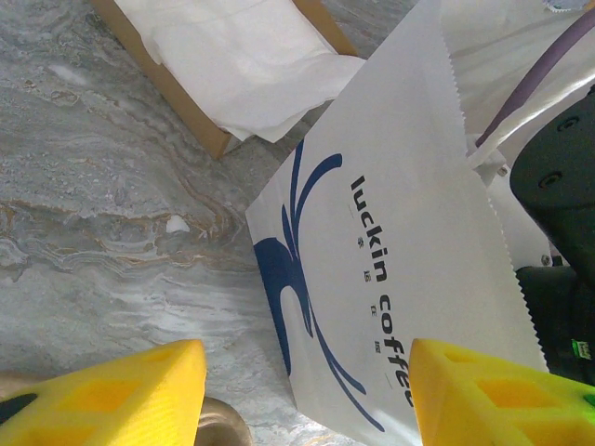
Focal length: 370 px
For the fingers to point straight at the white napkin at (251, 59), how much horizontal and vertical travel is needed? (in centimetres) A rough figure will do. 6 to the left / 6 up
Can you tell me the distance from the gripper's fingers to the cardboard box at (216, 139)? (in centimetres) A rough figure will do. Digits only. 30
In this image, is the white paper bag at (376, 231) less than 22 cm from the tips of the fingers? Yes
